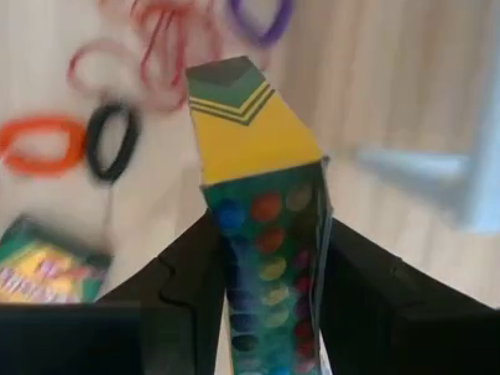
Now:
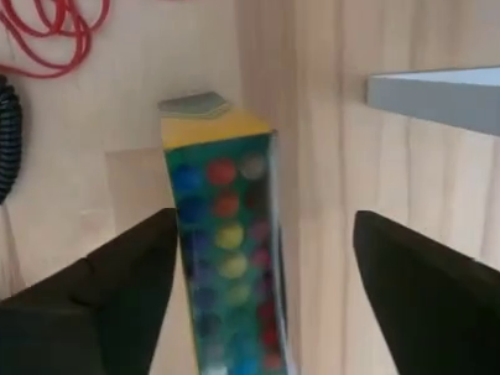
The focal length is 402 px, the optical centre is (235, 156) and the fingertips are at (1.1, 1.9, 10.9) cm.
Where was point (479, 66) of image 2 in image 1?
[433, 152]
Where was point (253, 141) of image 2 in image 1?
[301, 171]
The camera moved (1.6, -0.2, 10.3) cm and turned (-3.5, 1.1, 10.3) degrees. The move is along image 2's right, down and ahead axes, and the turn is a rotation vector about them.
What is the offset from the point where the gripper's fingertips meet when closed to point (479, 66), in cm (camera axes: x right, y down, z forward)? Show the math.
Match in image 1: (433, 152)
Lens distortion: small
Corrected for the turn = (433, 152) rotated by (3.5, -1.1, -10.3) degrees = (418, 93)
Shift in x = 418 − 479 = -61 px
Pixels from centre = 418 − 235 = 183 px
Depth = (focal length × move right − pixels from centre × move ahead) / shift = (402 × 1.6 − 183 × 10.3) / (-61) = (643.2 − 1884.9) / (-61) = -1241.7 / (-61) = 20.4 cm
Right of the camera = (x − centre x) × depth / focal length = (479 − 235) × 20.4 / 402 = 12.4 cm
Down from the camera = (y − centre y) × depth / focal length = (66 − 156) × 20.4 / 402 = -4.6 cm
From the fingertips = (right, down, depth) − fingertips = (12.4, -4.6, 20.4) − (1.1, 1.9, 10.9) = (11.3, -6.5, 9.5) cm
Would the fingertips close on that exact spot? no
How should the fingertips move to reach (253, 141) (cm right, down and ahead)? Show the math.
Match in image 1: (301, 171)
Lens distortion: too large to triangulate
Estimated depth ≈ 9.2 cm
Right of the camera = (x − centre x) × depth / focal length = (253 − 235) × 9.2 / 402 = 0.4 cm
Down from the camera = (y − centre y) × depth / focal length = (141 − 156) × 9.2 / 402 = -0.3 cm
From the fingertips = (right, down, depth) − fingertips = (0.4, -0.3, 9.2) − (1.1, 1.9, 10.9) = (-0.7, -2.2, -1.7) cm
Would the fingertips close on that exact spot? no
